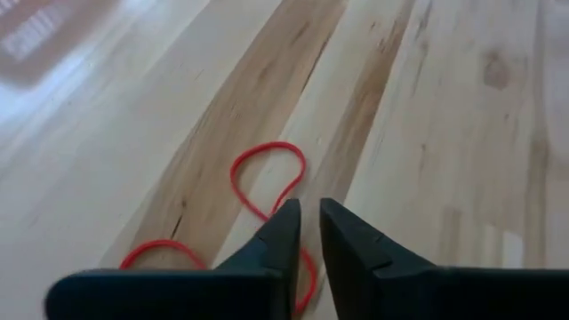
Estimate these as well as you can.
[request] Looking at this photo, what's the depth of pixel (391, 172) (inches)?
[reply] About 5.9 in.
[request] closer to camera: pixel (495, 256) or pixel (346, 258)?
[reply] Pixel (346, 258) is in front.
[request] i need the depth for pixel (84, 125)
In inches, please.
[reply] 5.9 in, roughly.
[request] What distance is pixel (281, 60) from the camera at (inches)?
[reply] 7.0 in, roughly.
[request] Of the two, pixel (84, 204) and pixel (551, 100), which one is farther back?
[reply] Pixel (551, 100) is further.
